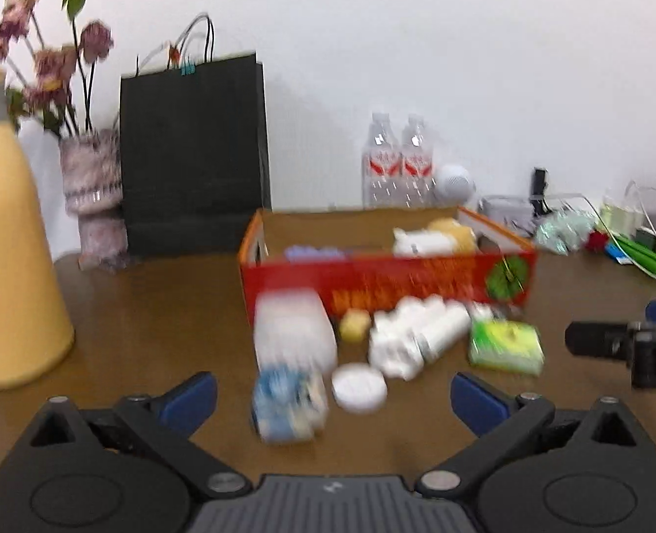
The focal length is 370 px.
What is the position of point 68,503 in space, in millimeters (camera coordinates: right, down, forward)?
(-46, 40, 42)

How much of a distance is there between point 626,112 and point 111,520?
110.3 centimetres

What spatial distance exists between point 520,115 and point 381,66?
316mm

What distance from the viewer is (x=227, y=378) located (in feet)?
0.96

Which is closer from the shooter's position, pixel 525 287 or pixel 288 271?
pixel 288 271

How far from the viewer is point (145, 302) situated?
1.419 ft

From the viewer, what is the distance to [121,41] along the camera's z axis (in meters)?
0.55

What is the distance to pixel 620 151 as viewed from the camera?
2.272ft

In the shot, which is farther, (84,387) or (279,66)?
(279,66)

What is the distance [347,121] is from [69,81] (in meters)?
0.51

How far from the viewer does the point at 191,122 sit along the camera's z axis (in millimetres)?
531

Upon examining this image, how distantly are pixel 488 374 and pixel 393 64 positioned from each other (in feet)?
1.92

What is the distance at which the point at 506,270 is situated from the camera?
0.38 metres

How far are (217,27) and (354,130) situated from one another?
33.9cm

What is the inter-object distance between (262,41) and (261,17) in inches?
2.00

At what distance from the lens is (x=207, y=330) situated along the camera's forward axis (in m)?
0.37

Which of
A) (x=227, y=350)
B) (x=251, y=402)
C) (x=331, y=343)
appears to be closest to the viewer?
(x=251, y=402)

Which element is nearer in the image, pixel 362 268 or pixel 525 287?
pixel 362 268

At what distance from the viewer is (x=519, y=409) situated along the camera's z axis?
9.0 cm

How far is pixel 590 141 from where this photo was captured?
2.246 ft

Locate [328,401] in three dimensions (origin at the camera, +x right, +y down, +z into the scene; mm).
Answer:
(0, 102, 268)

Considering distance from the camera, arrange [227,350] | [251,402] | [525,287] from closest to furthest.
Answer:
[251,402], [227,350], [525,287]

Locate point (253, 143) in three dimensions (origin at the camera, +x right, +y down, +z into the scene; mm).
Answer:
(-115, -190, 541)
